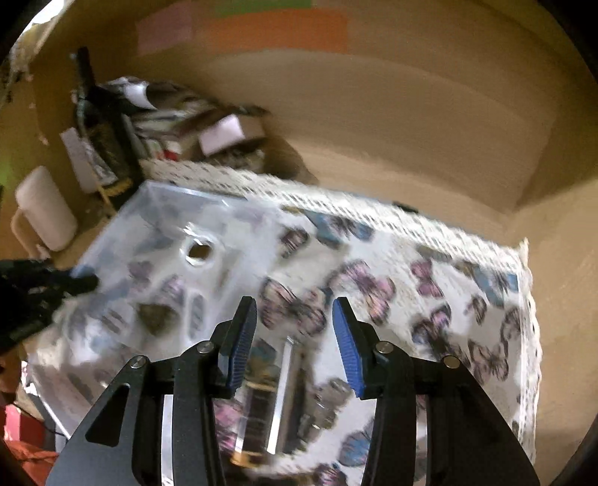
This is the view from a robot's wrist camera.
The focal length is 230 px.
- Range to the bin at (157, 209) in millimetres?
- approximately 245mm
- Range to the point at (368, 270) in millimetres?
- approximately 244mm
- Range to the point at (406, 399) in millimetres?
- approximately 49mm
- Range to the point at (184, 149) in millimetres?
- approximately 285mm
